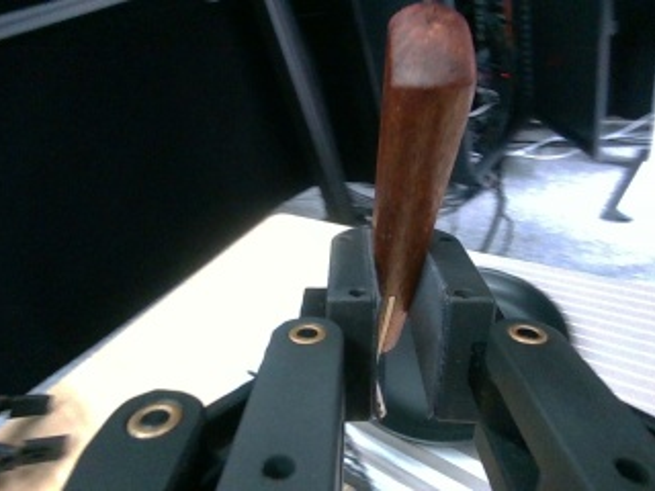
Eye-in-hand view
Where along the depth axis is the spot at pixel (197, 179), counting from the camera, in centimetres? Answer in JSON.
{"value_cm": 136.6}
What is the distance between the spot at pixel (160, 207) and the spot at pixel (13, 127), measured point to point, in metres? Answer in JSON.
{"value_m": 0.390}
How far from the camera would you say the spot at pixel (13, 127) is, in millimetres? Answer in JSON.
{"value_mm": 1015}
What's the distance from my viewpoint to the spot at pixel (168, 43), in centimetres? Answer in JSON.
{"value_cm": 122.7}
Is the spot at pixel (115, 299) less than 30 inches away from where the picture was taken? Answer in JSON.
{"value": false}
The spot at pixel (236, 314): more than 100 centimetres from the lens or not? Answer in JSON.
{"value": false}
